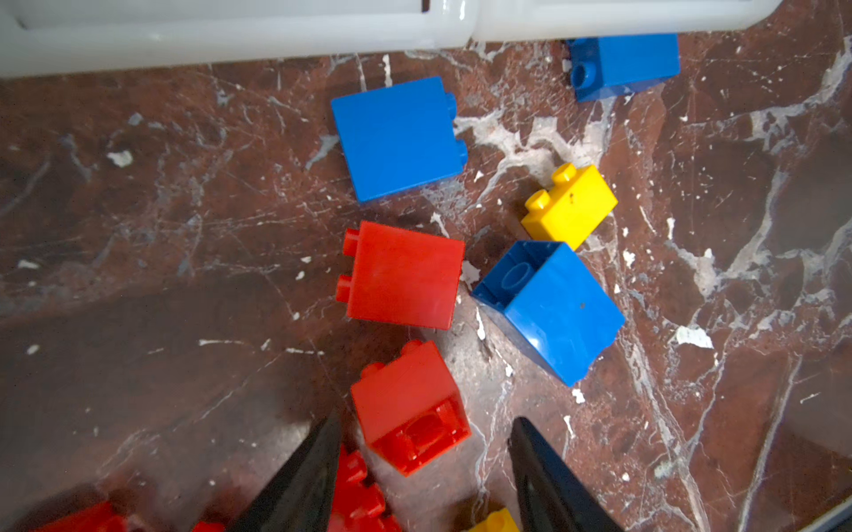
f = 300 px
Approaching the yellow lego located at column 569, row 209 to sweep it over to the red square lego located at column 400, row 287: come at it from the left or right, in camera terms?

right

If you sort the yellow lego located at column 569, row 209 and the red square lego located at column 400, row 287 by x ascending, which is at index 0, the yellow lego located at column 569, row 209 or the red square lego located at column 400, row 287?

the red square lego

